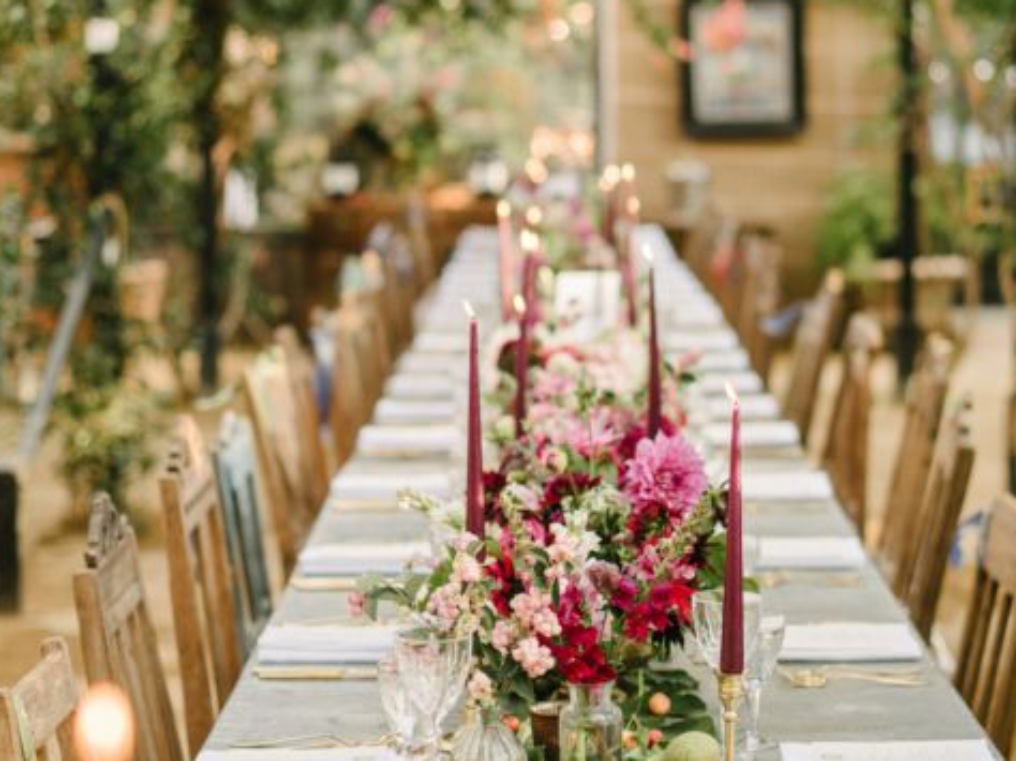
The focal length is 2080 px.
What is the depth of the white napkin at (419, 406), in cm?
534.2
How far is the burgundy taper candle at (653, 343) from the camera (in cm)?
284.0
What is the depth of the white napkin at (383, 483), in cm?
441.0
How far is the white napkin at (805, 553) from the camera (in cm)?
378.1
